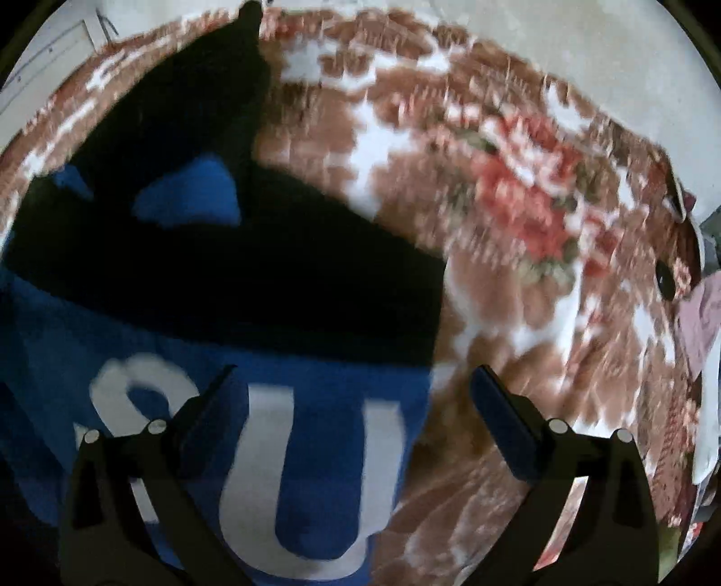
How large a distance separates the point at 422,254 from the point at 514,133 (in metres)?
0.292

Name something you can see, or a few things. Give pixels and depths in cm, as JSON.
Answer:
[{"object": "white letters", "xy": [253, 451], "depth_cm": 10.5}]

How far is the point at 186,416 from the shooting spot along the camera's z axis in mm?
69

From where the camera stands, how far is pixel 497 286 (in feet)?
0.706

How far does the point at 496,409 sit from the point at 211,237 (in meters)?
0.180

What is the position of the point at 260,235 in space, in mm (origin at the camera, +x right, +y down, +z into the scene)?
(-65, -36, 166)

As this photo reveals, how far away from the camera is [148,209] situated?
16.1 centimetres

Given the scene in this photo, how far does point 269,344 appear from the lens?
0.448 feet

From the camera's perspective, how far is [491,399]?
0.093m

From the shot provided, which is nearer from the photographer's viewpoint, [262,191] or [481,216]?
[262,191]

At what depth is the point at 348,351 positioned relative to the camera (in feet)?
0.468

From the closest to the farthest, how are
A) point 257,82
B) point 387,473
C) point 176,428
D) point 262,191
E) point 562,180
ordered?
point 176,428, point 387,473, point 262,191, point 257,82, point 562,180

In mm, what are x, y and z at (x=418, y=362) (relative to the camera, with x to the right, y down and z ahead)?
(31, 39, 146)

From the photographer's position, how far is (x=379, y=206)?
0.746 ft

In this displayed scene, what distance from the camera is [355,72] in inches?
11.96

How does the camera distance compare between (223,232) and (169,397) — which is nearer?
(169,397)

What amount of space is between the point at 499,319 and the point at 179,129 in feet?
1.065

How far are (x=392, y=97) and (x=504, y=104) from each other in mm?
187
